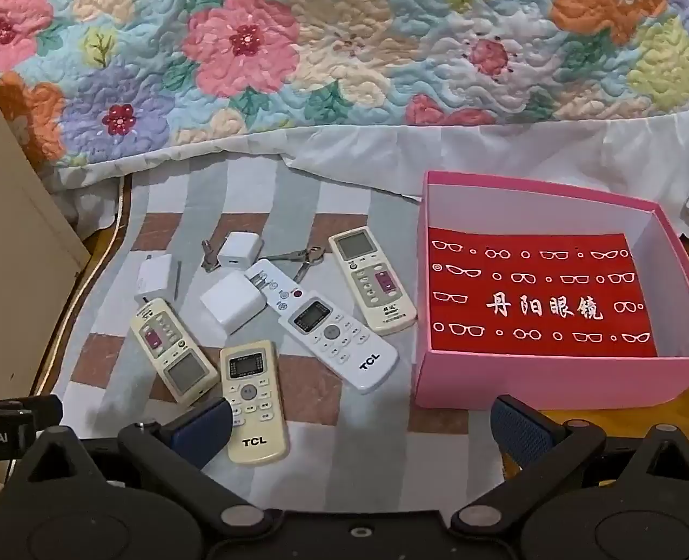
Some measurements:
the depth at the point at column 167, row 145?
Roughly 49.2cm.

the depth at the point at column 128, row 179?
Roughly 55.1cm.

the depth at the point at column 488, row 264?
Roughly 41.6cm.

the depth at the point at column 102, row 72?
Roughly 40.0cm.

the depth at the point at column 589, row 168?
Roughly 42.9cm.

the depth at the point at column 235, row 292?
Roughly 42.4cm.

